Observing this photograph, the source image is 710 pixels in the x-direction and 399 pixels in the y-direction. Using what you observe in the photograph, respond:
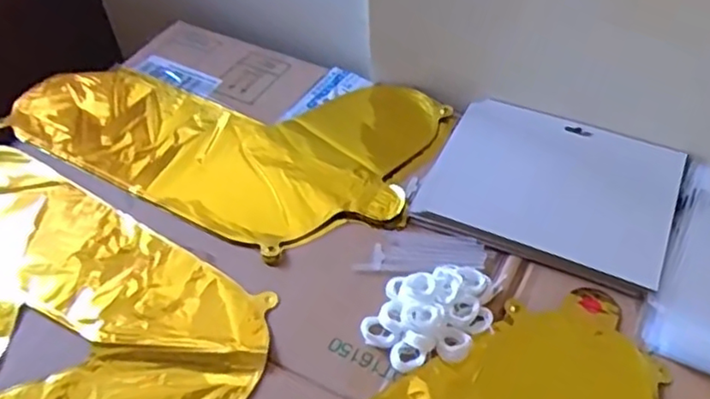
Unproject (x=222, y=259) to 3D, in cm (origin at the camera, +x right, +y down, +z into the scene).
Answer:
(-11.0, 5.0, 53.8)

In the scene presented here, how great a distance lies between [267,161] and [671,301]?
371 millimetres

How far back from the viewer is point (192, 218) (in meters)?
0.57

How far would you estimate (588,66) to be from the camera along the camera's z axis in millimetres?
651

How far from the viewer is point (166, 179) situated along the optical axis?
1.985 ft

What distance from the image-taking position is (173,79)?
2.319ft

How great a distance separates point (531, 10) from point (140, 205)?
0.41 meters

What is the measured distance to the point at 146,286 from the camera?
519 millimetres

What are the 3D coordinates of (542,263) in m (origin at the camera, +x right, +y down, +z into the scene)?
(0.155, 0.053, 0.523)

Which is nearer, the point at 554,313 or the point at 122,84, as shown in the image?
the point at 554,313

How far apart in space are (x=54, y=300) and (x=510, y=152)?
1.367 feet

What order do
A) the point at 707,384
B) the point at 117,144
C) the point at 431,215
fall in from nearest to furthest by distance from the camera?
the point at 707,384, the point at 431,215, the point at 117,144

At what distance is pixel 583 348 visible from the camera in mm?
468

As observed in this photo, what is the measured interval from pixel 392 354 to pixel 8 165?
0.40 metres

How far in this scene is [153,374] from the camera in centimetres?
46.7

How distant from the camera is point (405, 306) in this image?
480 mm

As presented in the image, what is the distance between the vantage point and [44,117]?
0.69 meters

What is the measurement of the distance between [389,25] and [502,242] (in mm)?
243

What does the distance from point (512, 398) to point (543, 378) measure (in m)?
0.03

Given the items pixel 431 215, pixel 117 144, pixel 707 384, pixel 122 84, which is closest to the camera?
pixel 707 384

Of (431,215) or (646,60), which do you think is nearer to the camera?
(431,215)

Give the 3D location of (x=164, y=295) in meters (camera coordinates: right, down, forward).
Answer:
(-0.150, 0.076, 0.512)

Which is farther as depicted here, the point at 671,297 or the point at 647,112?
the point at 647,112
